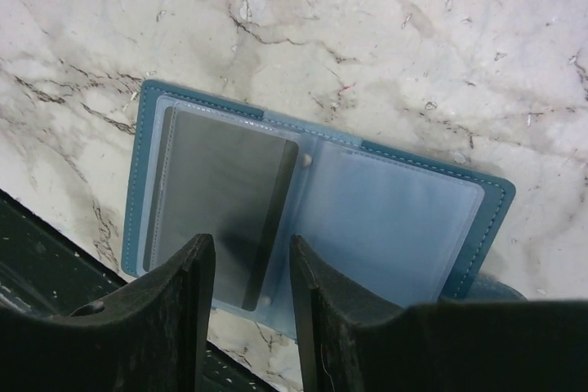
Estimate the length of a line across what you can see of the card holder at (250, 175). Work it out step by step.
Real size ≈ 16.3 cm
Edges: (130, 179), (472, 280)
Apparent size = √((472 - 130)² + (280 - 179)²) = 357 px
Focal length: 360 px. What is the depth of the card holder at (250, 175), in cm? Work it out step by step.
Depth = focal length × real size / apparent size = 360 × 16.3 / 357 = 16.4 cm
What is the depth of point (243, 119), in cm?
15.2
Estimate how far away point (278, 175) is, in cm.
15.5
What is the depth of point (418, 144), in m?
0.14
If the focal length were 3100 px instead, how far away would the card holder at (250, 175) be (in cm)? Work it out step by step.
Depth = focal length × real size / apparent size = 3100 × 16.3 / 357 = 141.5 cm
